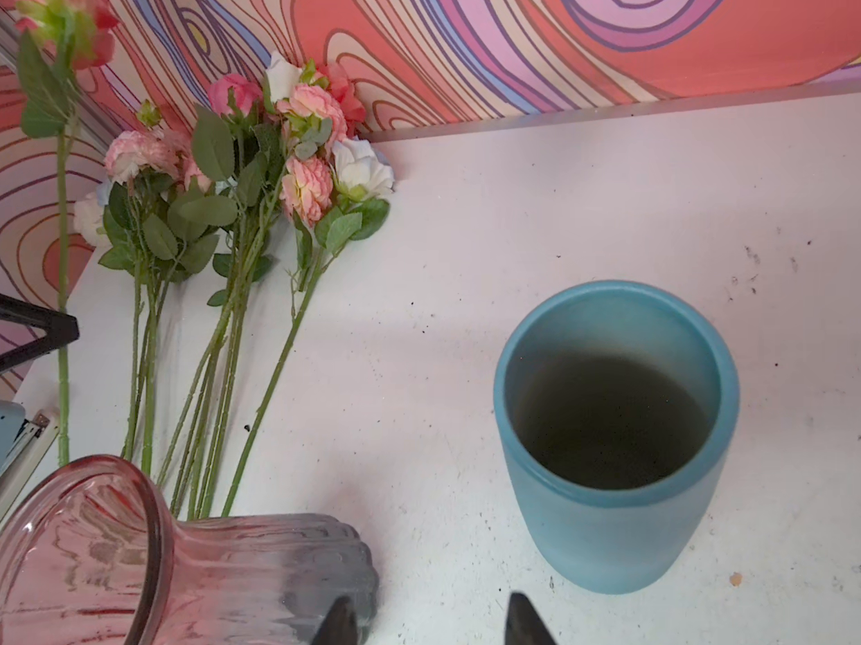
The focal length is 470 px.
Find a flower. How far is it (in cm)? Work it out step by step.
Location: (307, 181)
Opposite edges: (280, 187), (330, 195)
Size in pixels = √((330 − 280)² + (195 − 187)²) = 51 px
True size ≈ 5.1 cm
Depth = focal length × true size / size in pixels = 470 × 5.1 / 51 = 47.0 cm
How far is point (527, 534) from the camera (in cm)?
33.7
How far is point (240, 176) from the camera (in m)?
0.485
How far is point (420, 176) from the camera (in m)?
0.529
